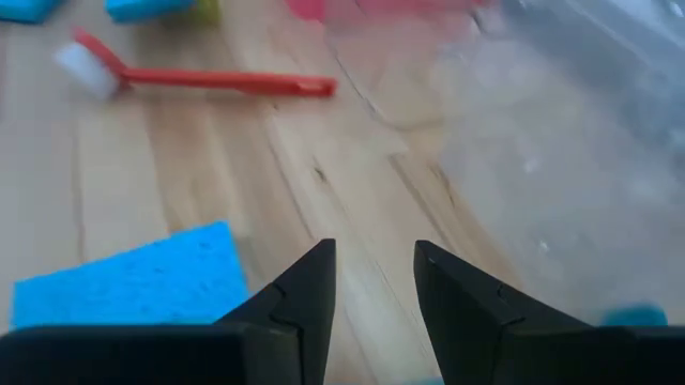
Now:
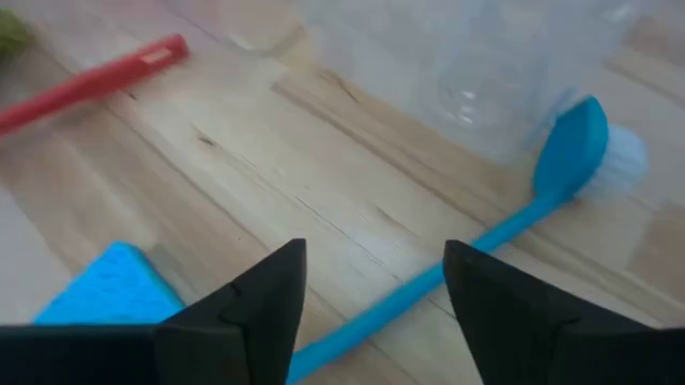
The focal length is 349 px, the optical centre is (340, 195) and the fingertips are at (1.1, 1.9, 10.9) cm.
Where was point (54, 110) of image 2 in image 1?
[212, 87]
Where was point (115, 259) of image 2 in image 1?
[214, 233]
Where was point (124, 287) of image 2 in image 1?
[215, 262]
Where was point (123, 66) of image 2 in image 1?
[281, 82]
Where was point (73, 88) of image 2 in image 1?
[234, 78]
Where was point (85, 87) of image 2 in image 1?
[243, 82]
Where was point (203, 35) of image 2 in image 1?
[351, 88]
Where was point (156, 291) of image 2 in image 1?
[238, 278]
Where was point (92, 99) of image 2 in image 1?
[244, 93]
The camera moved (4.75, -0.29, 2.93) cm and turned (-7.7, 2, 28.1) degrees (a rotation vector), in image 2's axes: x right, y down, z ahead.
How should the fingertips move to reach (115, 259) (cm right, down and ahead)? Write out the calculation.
Same point in image 1: (214, 233)
Lens distortion: small
Without the rotation = (214, 233) rotated by (7.7, -2, -28.1) degrees = (224, 245)
Disparity in x = 224 − 115 = 109 px
Pixels from centre = 224 − 340 = -116 px
Depth = (focal length × move right − pixels from centre × move ahead) ÷ disparity = (349 × 4.75 − (-116) × 2.93) ÷ 109 = (1657.75 − (-339.88)) ÷ 109 = 1997.63 ÷ 109 = 18.3 cm
Right of the camera ≈ -12.0 cm
Down from the camera ≈ 3.4 cm
From the fingertips = (right, down, depth) − fingertips = (-12.0, 3.4, 18.3) − (1.1, 1.9, 10.9) = (-13.1, 1.5, 7.4) cm
Between the fingers? no
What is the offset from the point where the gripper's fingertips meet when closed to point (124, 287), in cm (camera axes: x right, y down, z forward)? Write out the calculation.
Same point in image 1: (215, 262)
Lens distortion: small
Without the rotation = (215, 262) rotated by (7.7, -2, -28.1) degrees = (240, 269)
Disparity in x = 240 − 124 = 116 px
Pixels from centre = 240 − 340 = -100 px
Depth = (focal length × move right − pixels from centre × move ahead) ÷ disparity = (349 × 4.75 − (-100) × 2.93) ÷ 116 = (1657.75 − (-293)) ÷ 116 = 1950.75 ÷ 116 = 16.8 cm
Right of the camera = (x − centre x) × depth ÷ focal length = (124 − 340) × 16.8 ÷ 349 = -10.4 cm
Down from the camera = (y − centre y) × depth ÷ focal length = (287 − 195) × 16.8 ÷ 349 = 4.4 cm
From the fingertips = (right, down, depth) − fingertips = (-10.4, 4.4, 16.8) − (1.1, 1.9, 10.9) = (-11.5, 2.5, 5.9) cm
Between the fingers? no
